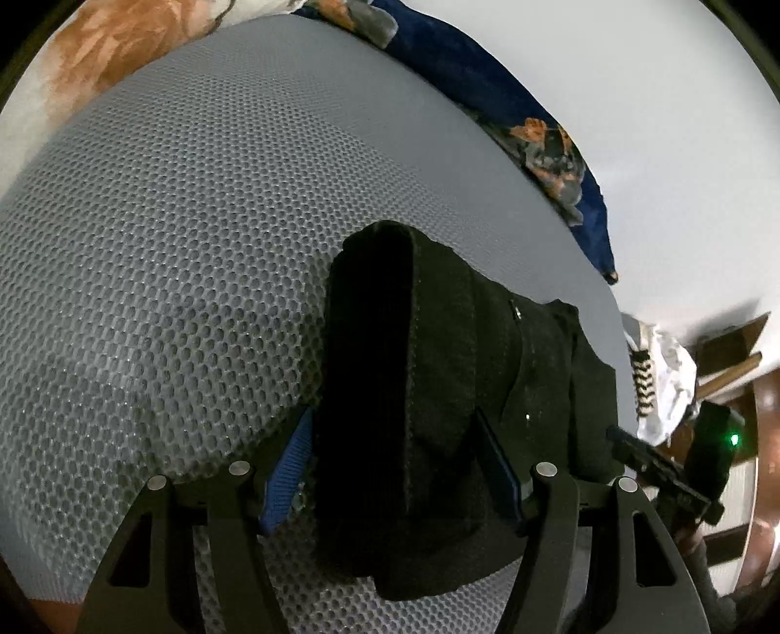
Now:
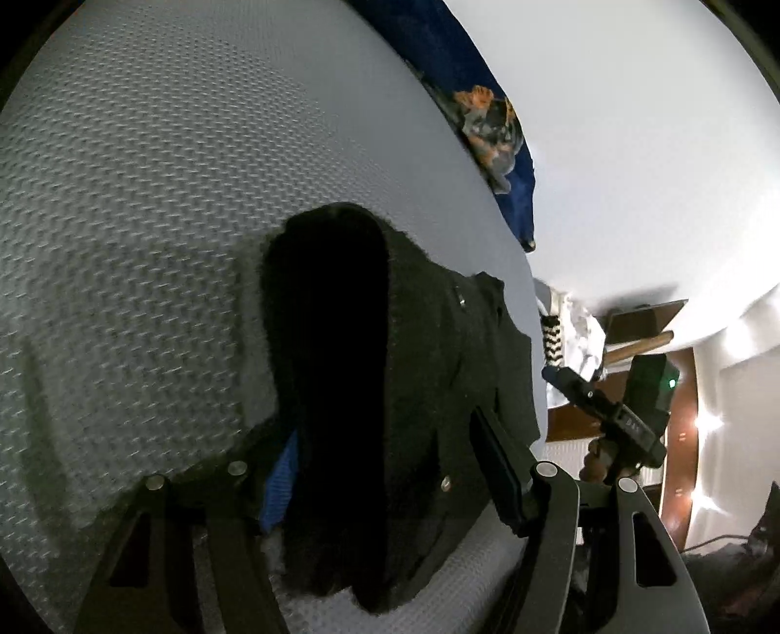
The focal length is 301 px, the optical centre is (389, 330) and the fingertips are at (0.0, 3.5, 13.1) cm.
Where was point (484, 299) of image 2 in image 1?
[559, 325]
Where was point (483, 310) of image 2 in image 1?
[555, 334]
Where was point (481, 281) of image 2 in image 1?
[554, 307]
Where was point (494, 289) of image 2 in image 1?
[568, 315]
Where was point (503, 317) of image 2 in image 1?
[579, 343]
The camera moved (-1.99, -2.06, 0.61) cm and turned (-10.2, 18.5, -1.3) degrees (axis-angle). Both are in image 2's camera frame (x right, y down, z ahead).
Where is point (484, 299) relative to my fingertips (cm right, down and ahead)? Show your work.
In image 1: (559, 325)
Lens distortion: too large to triangulate
Estimated depth ≈ 31.0 cm
Right of the camera ≈ 10.2 cm
Down from the camera ≈ -3.3 cm
Offset = (right, down, depth) - fingertips = (10.2, -3.3, 31.0) - (0.0, 3.5, 13.1) = (10.2, -6.8, 17.9) cm
Would closing now pinch that exact spot? no
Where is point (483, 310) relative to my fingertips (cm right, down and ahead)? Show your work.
In image 1: (555, 334)
Lens distortion: too large to triangulate
Estimated depth ≈ 29.2 cm
Right of the camera ≈ 9.5 cm
Down from the camera ≈ -2.0 cm
Offset = (right, down, depth) - fingertips = (9.5, -2.0, 29.2) - (0.0, 3.5, 13.1) = (9.5, -5.5, 16.1) cm
Would closing now pinch that exact spot? no
